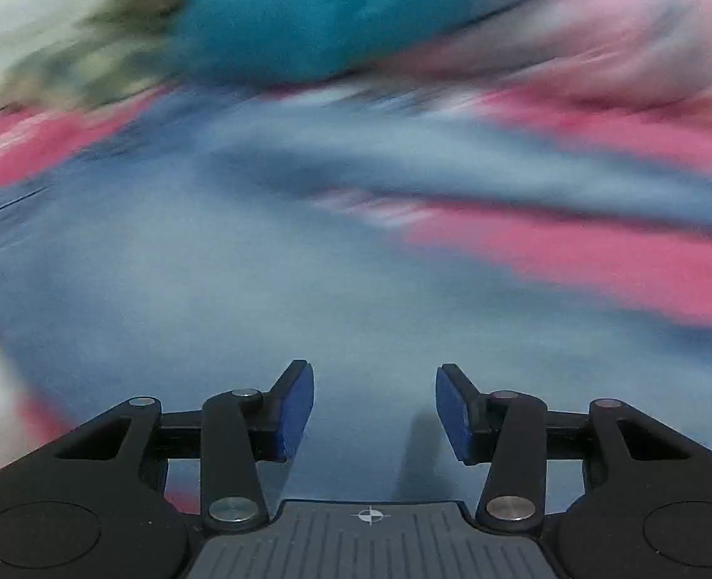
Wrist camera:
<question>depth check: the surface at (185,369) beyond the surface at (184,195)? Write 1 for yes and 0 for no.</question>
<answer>0</answer>
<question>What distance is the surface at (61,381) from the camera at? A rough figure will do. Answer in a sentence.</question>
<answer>Its depth is about 181 millimeters.</answer>
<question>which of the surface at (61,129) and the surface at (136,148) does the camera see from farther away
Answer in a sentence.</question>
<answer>The surface at (61,129) is the farther one.</answer>
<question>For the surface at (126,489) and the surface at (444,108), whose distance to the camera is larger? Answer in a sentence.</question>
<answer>The surface at (444,108) is further.</answer>
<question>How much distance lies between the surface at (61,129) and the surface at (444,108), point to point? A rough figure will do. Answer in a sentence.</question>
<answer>My estimate is 468 millimeters.</answer>
